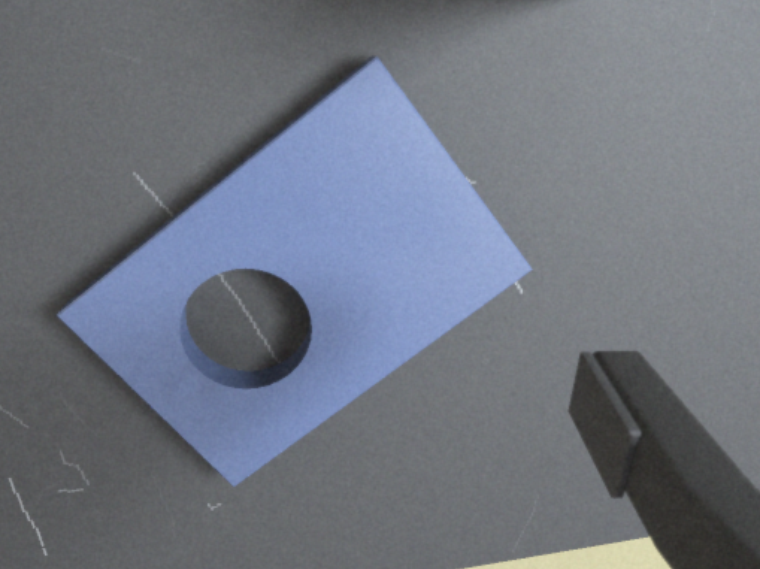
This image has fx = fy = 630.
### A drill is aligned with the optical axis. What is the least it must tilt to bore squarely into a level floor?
22 degrees.

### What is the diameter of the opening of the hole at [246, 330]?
33mm.

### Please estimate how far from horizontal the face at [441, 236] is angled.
0 degrees.

